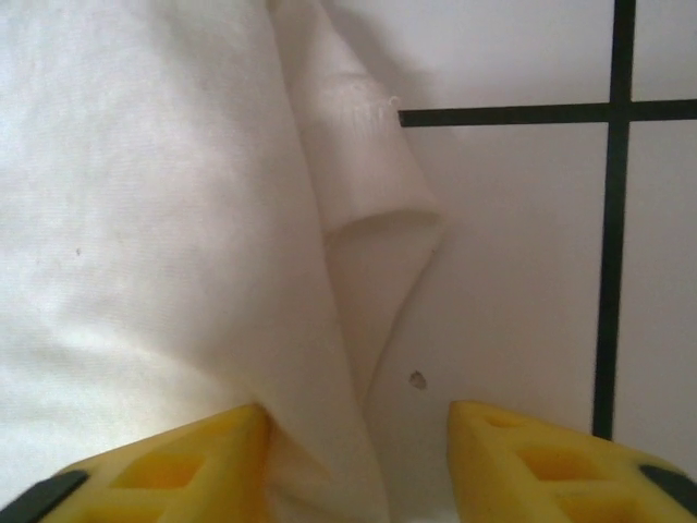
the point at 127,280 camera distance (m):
0.101
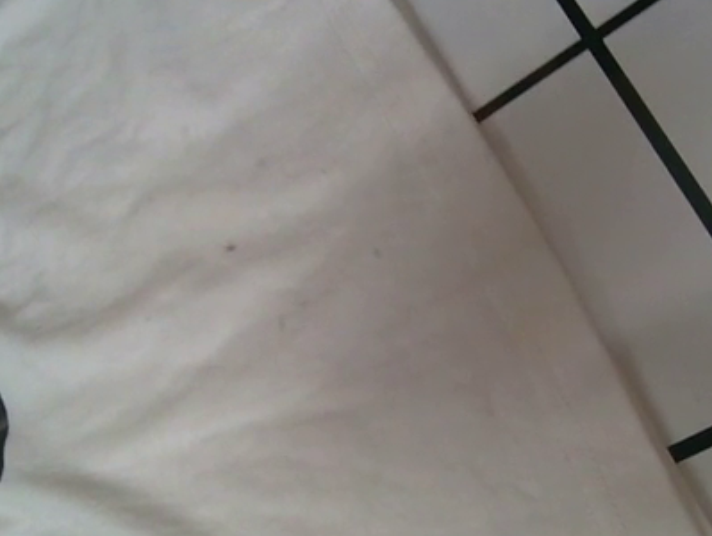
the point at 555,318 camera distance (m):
0.167
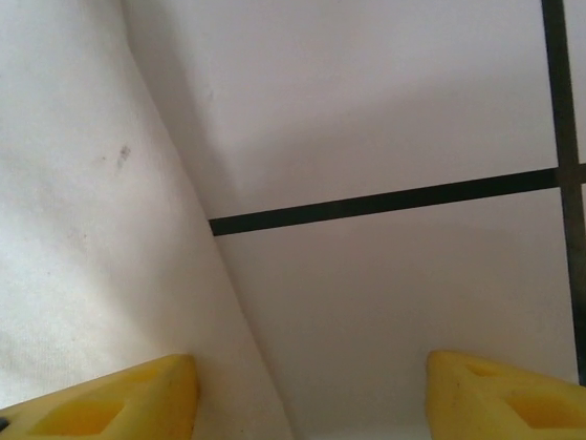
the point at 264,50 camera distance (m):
0.084
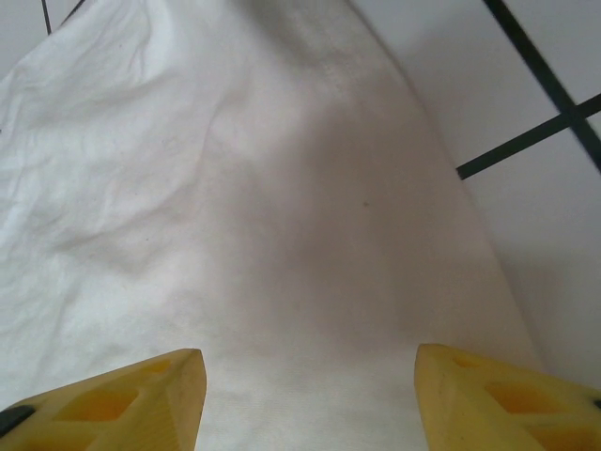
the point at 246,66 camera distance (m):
0.149
